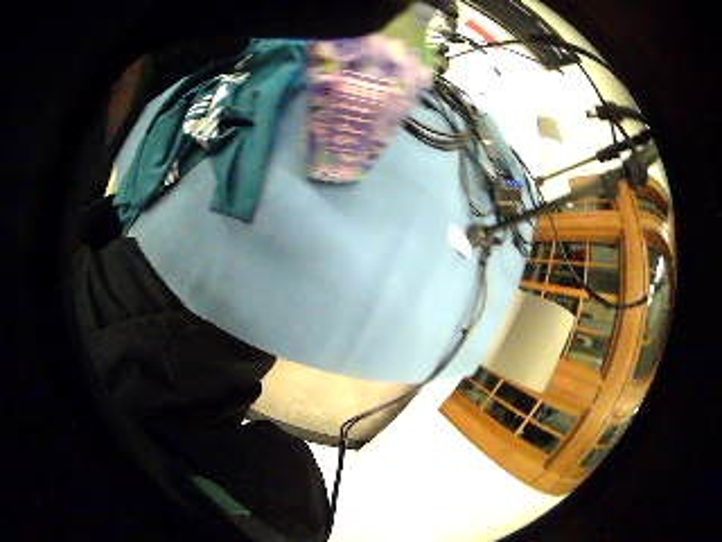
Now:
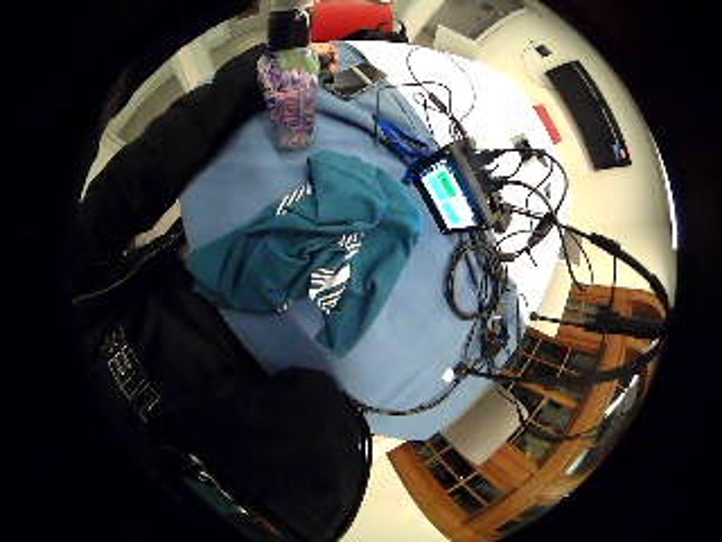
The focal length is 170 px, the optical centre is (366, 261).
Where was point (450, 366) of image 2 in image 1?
[456, 223]
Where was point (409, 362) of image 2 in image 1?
[373, 215]
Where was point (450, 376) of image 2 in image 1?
[463, 241]
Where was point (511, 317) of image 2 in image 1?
[508, 158]
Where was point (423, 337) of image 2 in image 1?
[378, 169]
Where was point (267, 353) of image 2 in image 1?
[161, 255]
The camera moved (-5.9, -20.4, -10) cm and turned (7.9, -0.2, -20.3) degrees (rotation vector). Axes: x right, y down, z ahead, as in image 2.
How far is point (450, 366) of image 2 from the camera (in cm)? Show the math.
Match in image 1: (456, 223)
Lens distortion: too large to triangulate
Depth ≈ 31.3 cm
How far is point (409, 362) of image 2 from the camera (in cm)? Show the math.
Match in image 1: (373, 215)
Lens distortion: too large to triangulate
Depth ≈ 27.9 cm
